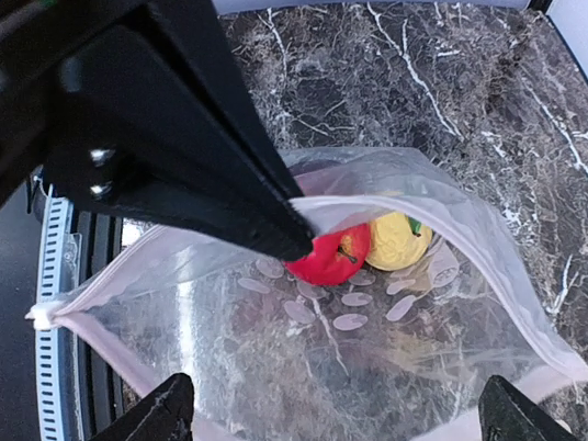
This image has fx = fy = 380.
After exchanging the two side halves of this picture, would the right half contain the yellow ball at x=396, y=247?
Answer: No.
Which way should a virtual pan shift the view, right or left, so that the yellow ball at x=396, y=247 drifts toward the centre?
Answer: Right.
